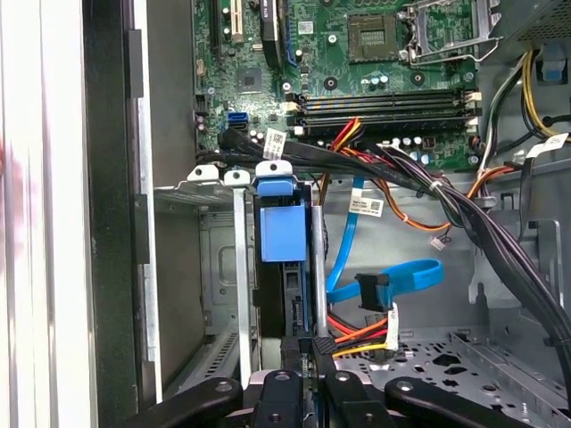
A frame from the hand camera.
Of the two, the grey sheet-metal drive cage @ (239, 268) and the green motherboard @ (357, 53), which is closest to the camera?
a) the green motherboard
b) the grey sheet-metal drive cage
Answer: b
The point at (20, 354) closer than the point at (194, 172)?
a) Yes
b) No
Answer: b
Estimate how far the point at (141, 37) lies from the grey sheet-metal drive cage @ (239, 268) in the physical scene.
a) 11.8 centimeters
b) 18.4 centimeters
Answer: a
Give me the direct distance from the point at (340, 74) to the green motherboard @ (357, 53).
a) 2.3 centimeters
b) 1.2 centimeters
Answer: a
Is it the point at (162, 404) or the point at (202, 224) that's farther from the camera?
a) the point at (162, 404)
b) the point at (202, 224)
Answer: b
